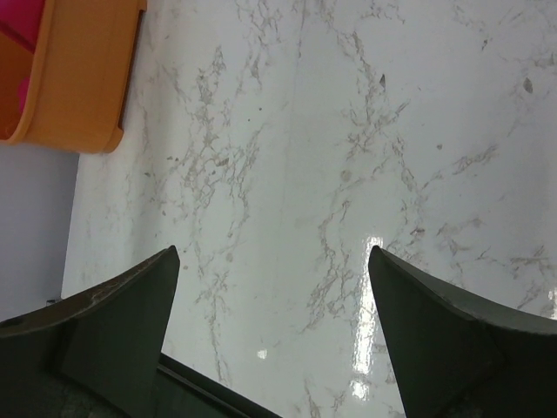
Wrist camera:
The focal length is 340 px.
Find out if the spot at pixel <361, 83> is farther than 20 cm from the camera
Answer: Yes
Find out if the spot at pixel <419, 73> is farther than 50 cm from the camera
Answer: No
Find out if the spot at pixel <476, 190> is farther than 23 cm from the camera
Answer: Yes
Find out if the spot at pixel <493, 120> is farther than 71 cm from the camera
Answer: No
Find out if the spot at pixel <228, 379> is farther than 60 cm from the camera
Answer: No
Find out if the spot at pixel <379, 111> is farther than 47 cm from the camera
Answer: No
